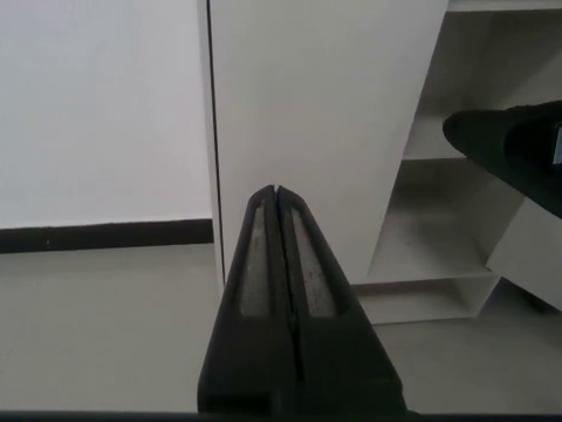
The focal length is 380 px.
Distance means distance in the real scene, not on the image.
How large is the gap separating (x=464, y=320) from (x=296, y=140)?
0.526m

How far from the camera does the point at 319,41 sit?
1.234 ft

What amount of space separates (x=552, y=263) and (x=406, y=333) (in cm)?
25.4

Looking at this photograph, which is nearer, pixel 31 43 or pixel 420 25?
pixel 420 25

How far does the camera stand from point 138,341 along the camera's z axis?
63.7 centimetres

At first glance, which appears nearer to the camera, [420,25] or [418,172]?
[420,25]

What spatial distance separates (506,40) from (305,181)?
0.412 meters

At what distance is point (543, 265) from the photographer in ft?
1.925

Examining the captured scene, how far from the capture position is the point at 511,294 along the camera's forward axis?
0.782 metres

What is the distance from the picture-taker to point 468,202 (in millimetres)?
716

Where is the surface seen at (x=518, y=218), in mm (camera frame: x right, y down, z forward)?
(339, 11, 575)

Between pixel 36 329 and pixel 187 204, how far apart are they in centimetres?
35.6

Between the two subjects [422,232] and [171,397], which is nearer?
[171,397]

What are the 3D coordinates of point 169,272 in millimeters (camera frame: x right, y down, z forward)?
(-224, 122, 735)

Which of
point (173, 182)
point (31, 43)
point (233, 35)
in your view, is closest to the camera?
point (233, 35)

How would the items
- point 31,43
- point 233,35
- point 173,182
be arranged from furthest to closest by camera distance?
point 173,182
point 31,43
point 233,35

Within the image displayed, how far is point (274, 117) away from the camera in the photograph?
16.27 inches

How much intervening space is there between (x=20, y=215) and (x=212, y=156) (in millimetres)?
513

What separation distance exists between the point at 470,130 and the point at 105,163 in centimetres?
57.4

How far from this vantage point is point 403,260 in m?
0.665

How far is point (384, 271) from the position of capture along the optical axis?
0.643 m

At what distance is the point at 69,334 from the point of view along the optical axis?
2.074ft

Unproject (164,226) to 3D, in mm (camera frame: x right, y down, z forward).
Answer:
(-239, 32, 753)
